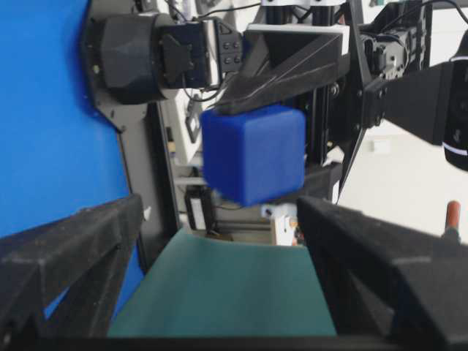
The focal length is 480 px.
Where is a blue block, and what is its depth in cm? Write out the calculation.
Position in the image: (252, 149)
Edge pixels: (203, 157), (304, 154)
Apparent size = √((304 - 203)² + (157 - 154)²) = 101 px
True size ≈ 5.0 cm
Distance from the camera = focal length · true size / apparent size = 480 · 5.0 / 101 = 23.8 cm
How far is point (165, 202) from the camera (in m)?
0.906
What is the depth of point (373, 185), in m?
2.891
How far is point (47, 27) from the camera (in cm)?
55.8
